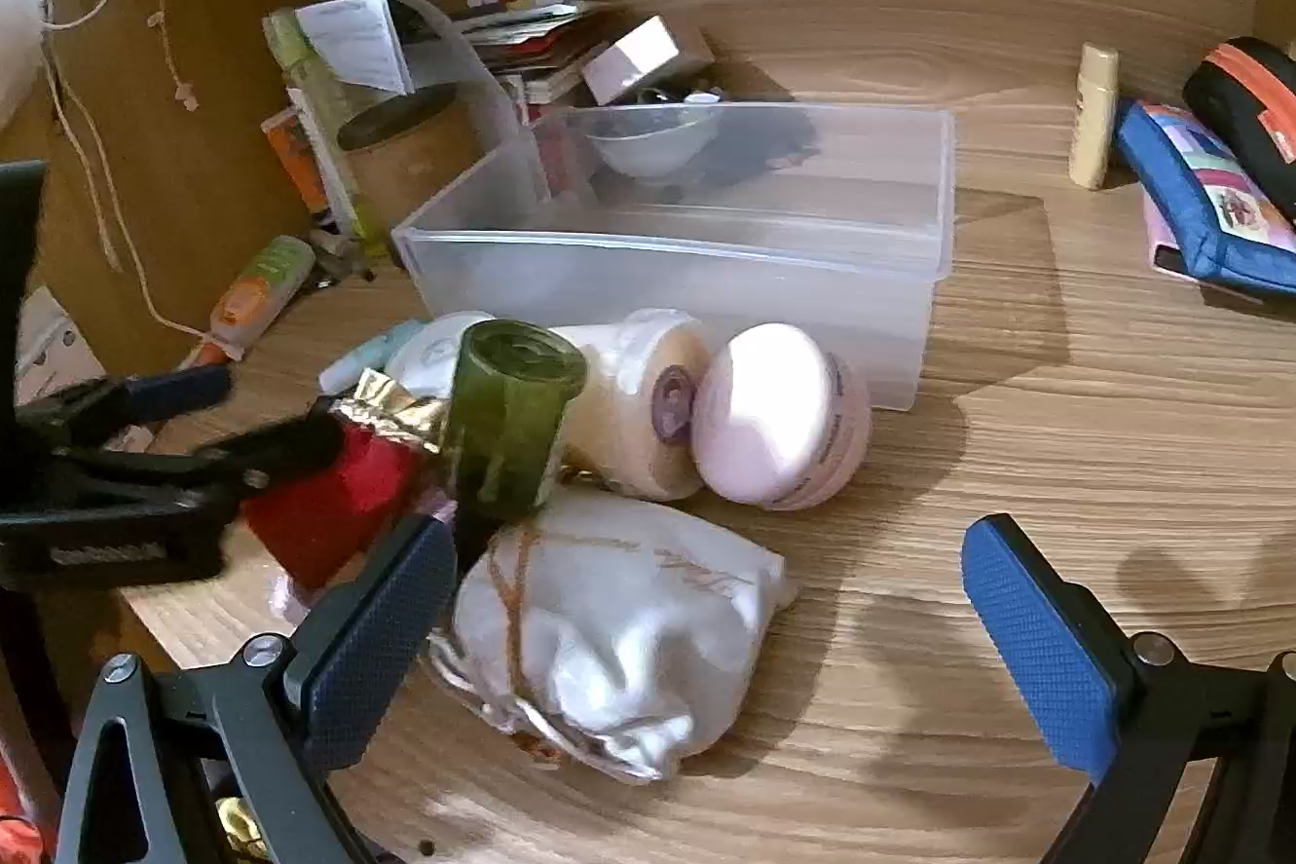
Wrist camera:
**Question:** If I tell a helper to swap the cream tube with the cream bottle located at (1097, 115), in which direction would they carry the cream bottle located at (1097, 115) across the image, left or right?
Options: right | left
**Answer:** left

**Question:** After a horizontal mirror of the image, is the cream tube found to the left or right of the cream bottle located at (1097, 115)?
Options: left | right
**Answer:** right

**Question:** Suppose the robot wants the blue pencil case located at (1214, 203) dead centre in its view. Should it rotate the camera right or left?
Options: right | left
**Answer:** right

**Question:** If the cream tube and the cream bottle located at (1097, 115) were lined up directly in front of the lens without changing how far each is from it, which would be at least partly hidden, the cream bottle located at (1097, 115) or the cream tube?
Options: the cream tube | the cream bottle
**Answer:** the cream bottle

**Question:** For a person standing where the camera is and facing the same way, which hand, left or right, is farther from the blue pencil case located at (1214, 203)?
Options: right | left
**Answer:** left

